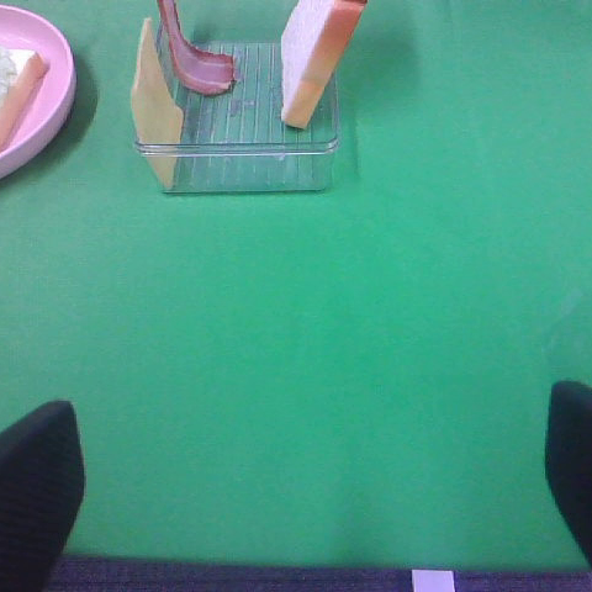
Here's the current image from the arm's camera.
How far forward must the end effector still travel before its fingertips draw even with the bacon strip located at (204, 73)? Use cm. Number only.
42.6
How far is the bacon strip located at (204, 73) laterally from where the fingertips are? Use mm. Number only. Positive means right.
-73
